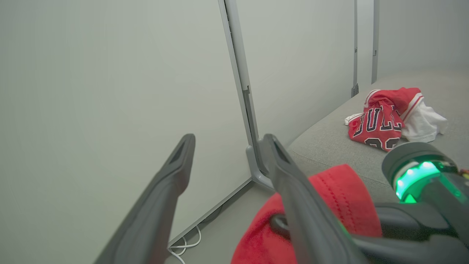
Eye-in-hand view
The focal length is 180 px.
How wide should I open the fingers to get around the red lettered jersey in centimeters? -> roughly 11 centimetres
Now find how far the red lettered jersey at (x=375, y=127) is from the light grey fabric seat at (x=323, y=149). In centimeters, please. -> roughly 13 centimetres
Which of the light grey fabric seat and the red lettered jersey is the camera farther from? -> the light grey fabric seat
